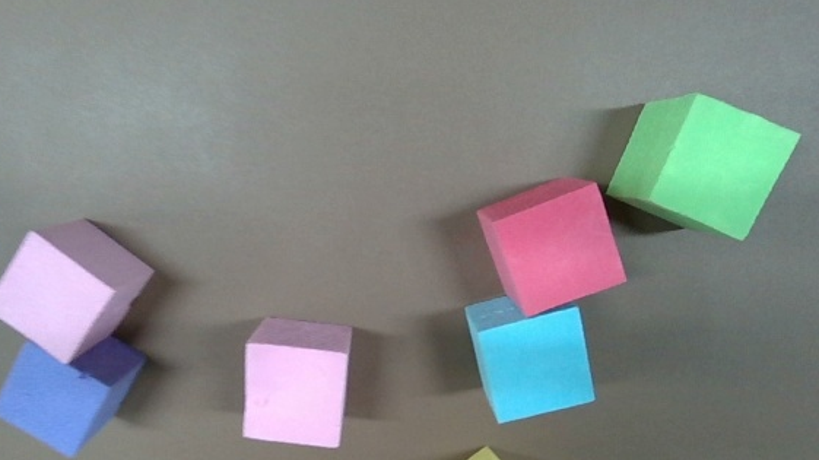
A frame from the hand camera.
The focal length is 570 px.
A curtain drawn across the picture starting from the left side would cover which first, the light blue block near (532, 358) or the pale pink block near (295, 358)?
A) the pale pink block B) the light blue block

A)

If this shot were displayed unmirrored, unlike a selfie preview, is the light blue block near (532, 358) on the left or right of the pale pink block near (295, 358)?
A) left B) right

B)

